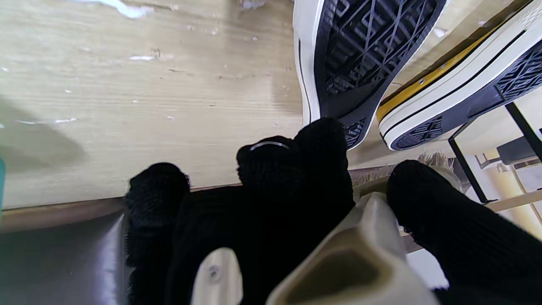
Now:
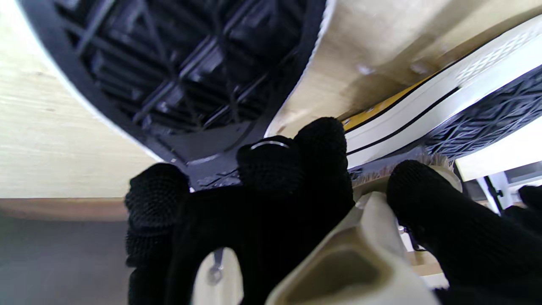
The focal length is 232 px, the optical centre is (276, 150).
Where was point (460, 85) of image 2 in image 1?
[526, 28]
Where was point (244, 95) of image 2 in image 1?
[386, 57]
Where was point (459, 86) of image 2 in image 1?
[525, 29]
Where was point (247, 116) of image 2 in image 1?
[381, 74]
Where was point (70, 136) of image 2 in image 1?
[207, 128]
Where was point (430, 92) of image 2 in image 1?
[498, 40]
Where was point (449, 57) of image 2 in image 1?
[508, 10]
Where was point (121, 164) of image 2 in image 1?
[229, 151]
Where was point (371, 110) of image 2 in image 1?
[444, 66]
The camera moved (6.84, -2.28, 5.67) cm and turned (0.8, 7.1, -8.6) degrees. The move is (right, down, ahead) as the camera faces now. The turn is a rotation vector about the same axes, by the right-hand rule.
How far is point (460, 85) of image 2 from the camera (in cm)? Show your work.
In image 1: (526, 28)
Lens distortion: too large to triangulate
Depth by eye ≈ 14.0 cm
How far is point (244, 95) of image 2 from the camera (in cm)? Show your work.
In image 1: (386, 57)
Lens distortion: small
Corrected for the turn = (386, 57) rotated by (-0.8, -7.1, 8.6) degrees = (364, 80)
Shift in x = 364 - 244 = 120 px
Pixels from centre = 364 - 276 = 88 px
Depth = (focal length × move right - pixels from centre × move ahead) / shift = (232 × 6.84 - 88 × 5.67) / 120 = (1586.88 - 498.96) / 120 = 1087.92 / 120 = 9.1 cm
